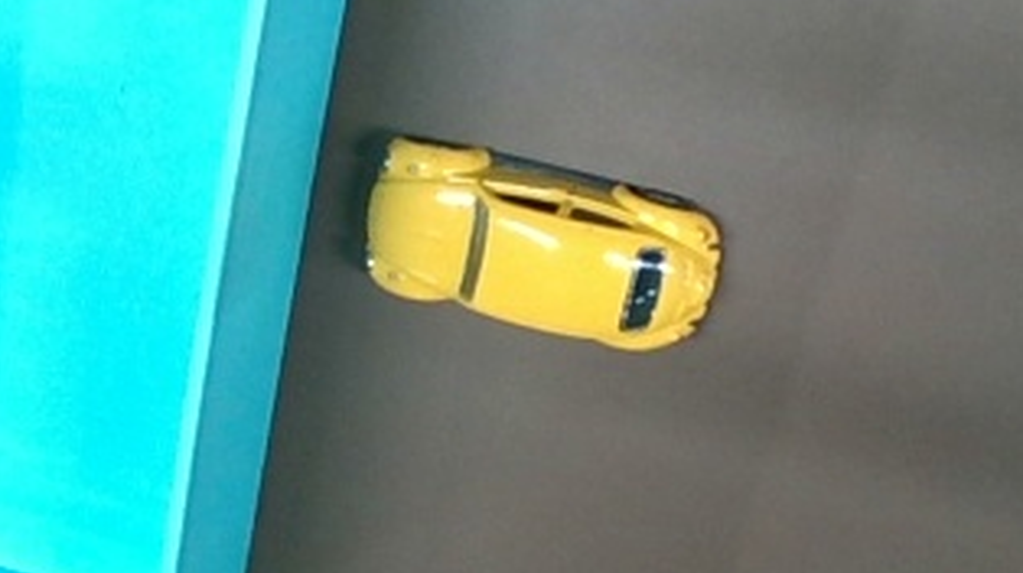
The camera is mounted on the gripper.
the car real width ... 5.0 centimeters
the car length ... 10.8 centimeters
